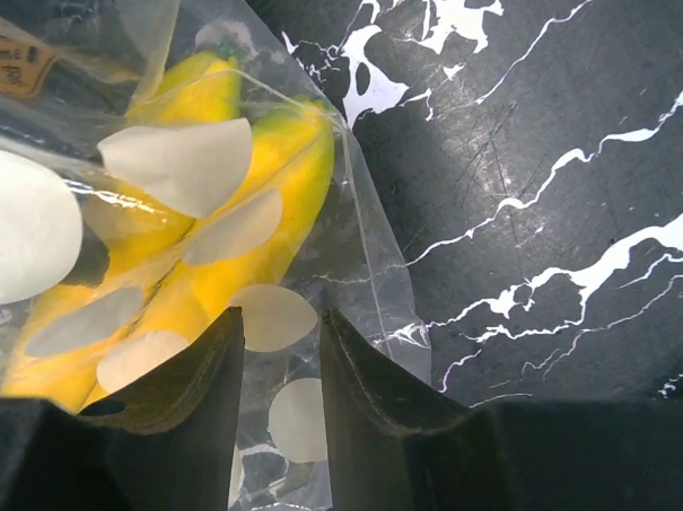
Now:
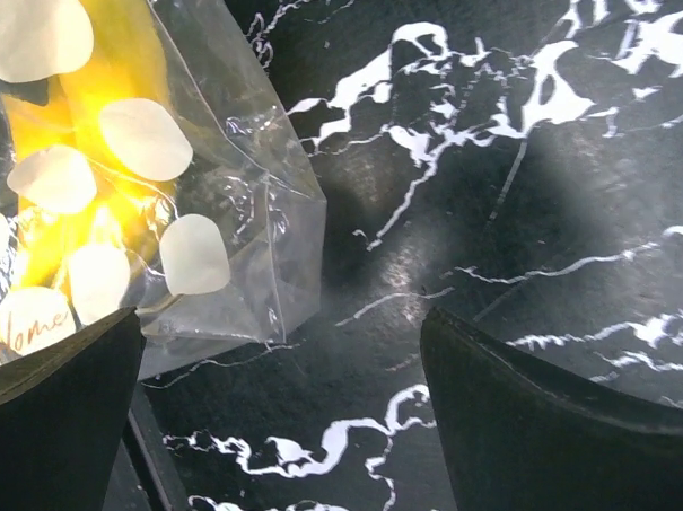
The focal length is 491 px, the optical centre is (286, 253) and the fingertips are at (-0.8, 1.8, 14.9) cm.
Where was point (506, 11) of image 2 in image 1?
[306, 0]
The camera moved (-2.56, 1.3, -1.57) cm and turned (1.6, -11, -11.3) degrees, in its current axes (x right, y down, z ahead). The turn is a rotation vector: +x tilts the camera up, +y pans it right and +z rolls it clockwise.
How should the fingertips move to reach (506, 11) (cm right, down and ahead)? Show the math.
In image 1: (306, 0)
Lens distortion: small
Corrected for the turn = (306, 0) rotated by (-1.6, 11, 11.3) degrees = (451, 27)
Shift in x = 451 − 506 = -55 px
Pixels from centre = 451 − 286 = 165 px
Depth = (focal length × move right − pixels from centre × move ahead) ÷ shift = (491 × (-2.56) − 165 × (-1.57)) ÷ (-55) = (-1256.96 − (-259.05)) ÷ (-55) = -997.91 ÷ (-55) = 18.1 cm
Right of the camera ≈ 8.3 cm
Down from the camera ≈ -9.1 cm
From the fingertips = (right, down, depth) − fingertips = (8.3, -9.1, 18.1) − (-0.8, 1.8, 14.9) = (9.1, -10.9, 3.2) cm
Would closing now pinch that exact spot? no
